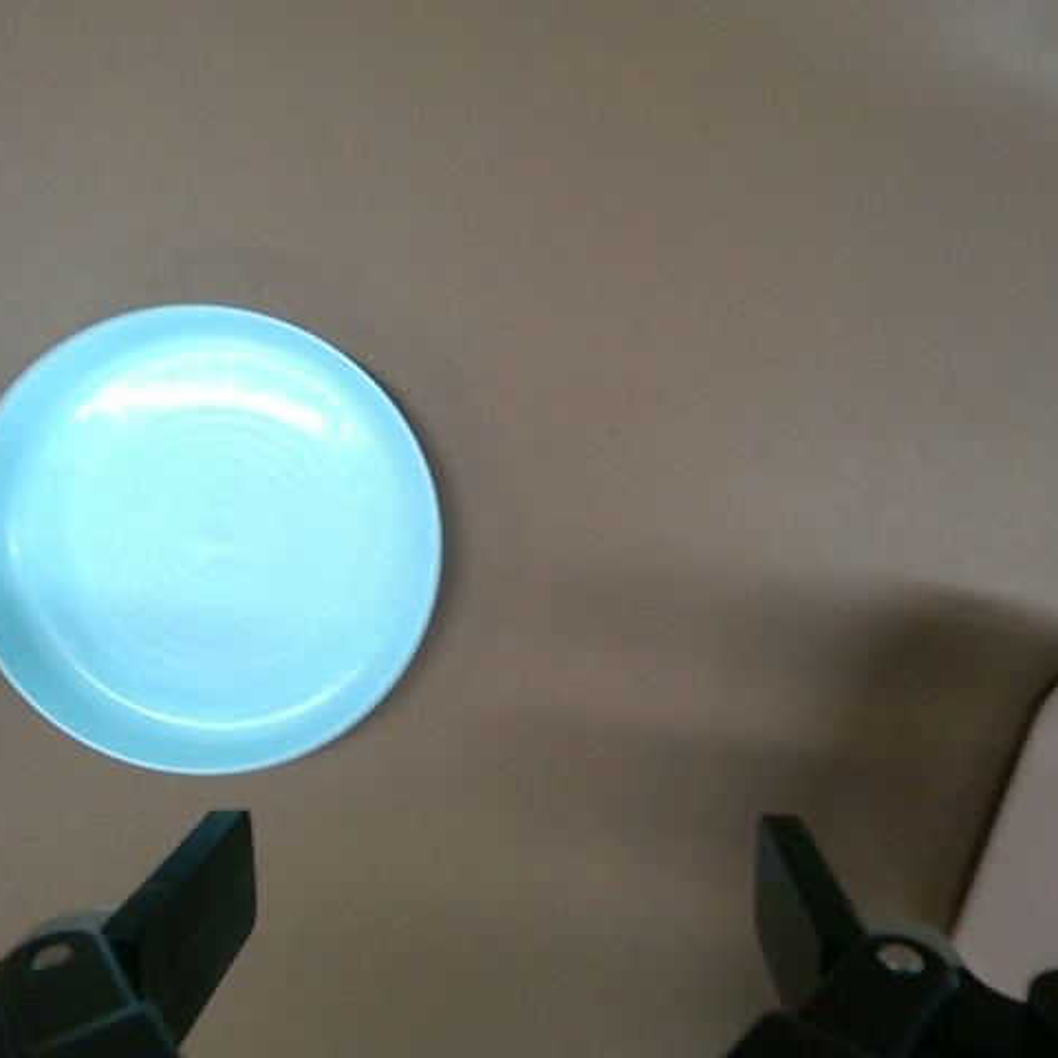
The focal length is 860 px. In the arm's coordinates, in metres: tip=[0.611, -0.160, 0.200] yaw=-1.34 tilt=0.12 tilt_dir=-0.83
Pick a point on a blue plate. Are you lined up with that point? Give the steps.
Blue plate: pixel (197, 543)
Where the gripper would land: (485, 670)
Offset right in the image ≈ -0.116 m
Offset up in the image ≈ 0.058 m
Image right, in the arm's axes = (cos(yaw), sin(yaw)) = (cos(-1.34), sin(-1.34)) = (0.229, -0.973)
Image up, in the arm's axes = (-sin(yaw), cos(yaw)) = (0.973, 0.229)
Move = offset right × image right + offset up × image up = -0.116 × (0.229, -0.973) + 0.058 × (0.973, 0.229) = (0.030, 0.126) m
New position = tip + move = (0.611, -0.160) + (0.030, 0.126) = (0.641, -0.034) m
Distance to move = √(0.030² + 0.126²) = 0.130 m
Lined up (within 0.02 m)? 0.130 ≥ 0.02, so no
